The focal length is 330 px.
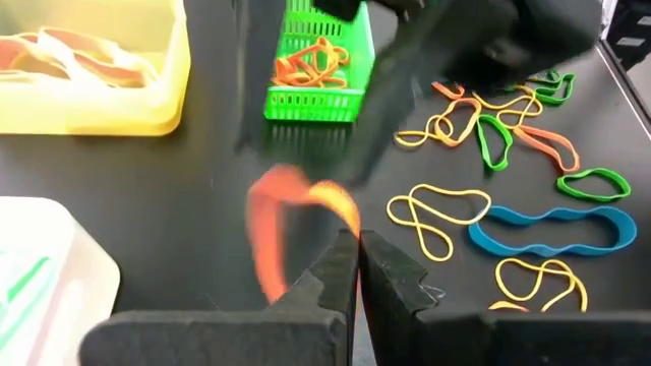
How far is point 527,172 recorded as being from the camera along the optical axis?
1.091 feet

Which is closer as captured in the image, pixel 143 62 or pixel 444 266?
pixel 444 266

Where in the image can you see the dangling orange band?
(272, 226)

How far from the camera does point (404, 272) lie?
0.074 m

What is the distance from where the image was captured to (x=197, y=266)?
0.252 metres

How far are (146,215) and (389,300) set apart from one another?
0.831 ft

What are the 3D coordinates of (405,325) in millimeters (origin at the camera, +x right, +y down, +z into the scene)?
(14, 26, 61)

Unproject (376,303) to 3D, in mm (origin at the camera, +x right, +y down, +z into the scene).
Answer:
(12, 29, 81)

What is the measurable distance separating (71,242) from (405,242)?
0.230 meters

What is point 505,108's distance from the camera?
0.371m

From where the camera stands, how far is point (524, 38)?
5.19 inches

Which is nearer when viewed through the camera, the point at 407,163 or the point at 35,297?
the point at 35,297

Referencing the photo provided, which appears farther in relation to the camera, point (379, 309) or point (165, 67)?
point (165, 67)

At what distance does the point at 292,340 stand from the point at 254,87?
83 mm

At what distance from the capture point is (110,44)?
32.0 centimetres

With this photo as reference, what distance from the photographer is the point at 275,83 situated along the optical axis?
33.4 centimetres

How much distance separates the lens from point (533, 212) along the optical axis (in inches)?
12.21

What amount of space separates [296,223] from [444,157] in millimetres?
162
